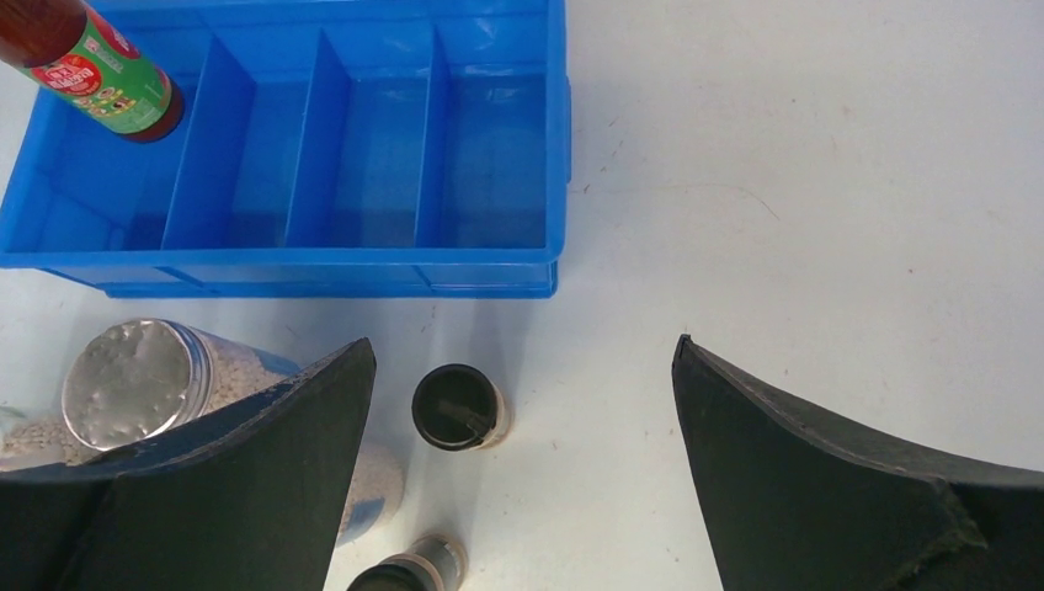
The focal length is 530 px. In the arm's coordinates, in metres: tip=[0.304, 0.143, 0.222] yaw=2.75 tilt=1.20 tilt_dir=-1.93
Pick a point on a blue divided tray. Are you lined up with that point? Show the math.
Blue divided tray: at (357, 175)
Where the gripper would land if lowered straight down: (551, 419)
Error right in the picture: about -0.146 m
Error up in the picture: about 0.183 m
Picture right, in the arm's axes = (cos(yaw), sin(yaw)) = (cos(2.75), sin(2.75)) = (-0.924, 0.382)
Picture up, in the arm's axes = (-sin(yaw), cos(yaw)) = (-0.382, -0.924)
Move = error right * picture right + error up * picture up = -0.146 * (-0.924, 0.382) + 0.183 * (-0.382, -0.924) = (0.065, -0.225) m
New position = tip + move = (0.304, 0.143) + (0.065, -0.225) = (0.369, -0.082) m
Distance to move = sqrt(0.065^2 + (-0.225)^2) = 0.234 m
Lined up (within 0.02 m)? 0.234 >= 0.02, so no
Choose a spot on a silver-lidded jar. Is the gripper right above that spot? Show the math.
Silver-lidded jar: at (158, 372)
Where the gripper would land if lowered straight down: (551, 419)
Error right in the picture: about -0.159 m
Error up in the picture: about 0.008 m
Picture right, in the arm's axes = (cos(yaw), sin(yaw)) = (cos(2.75), sin(2.75)) = (-0.924, 0.382)
Picture up, in the arm's axes = (-sin(yaw), cos(yaw)) = (-0.382, -0.924)
Move = error right * picture right + error up * picture up = -0.159 * (-0.924, 0.382) + 0.008 * (-0.382, -0.924) = (0.144, -0.068) m
New position = tip + move = (0.304, 0.143) + (0.144, -0.068) = (0.448, 0.075) m
Distance to move = sqrt(0.144^2 + (-0.068)^2) = 0.159 m
Lined up (within 0.02 m)? 0.159 >= 0.02, so no
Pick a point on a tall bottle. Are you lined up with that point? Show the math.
Tall bottle: at (63, 46)
Where the gripper would land if lowered straight down: (551, 419)
Error right in the picture: about -0.258 m
Error up in the picture: about 0.189 m
Picture right, in the arm's axes = (cos(yaw), sin(yaw)) = (cos(2.75), sin(2.75)) = (-0.924, 0.382)
Picture up, in the arm's axes = (-sin(yaw), cos(yaw)) = (-0.382, -0.924)
Move = error right * picture right + error up * picture up = -0.258 * (-0.924, 0.382) + 0.189 * (-0.382, -0.924) = (0.166, -0.273) m
New position = tip + move = (0.304, 0.143) + (0.166, -0.273) = (0.470, -0.130) m
Distance to move = sqrt(0.166^2 + (-0.273)^2) = 0.320 m
Lined up (within 0.02 m)? 0.320 >= 0.02, so no
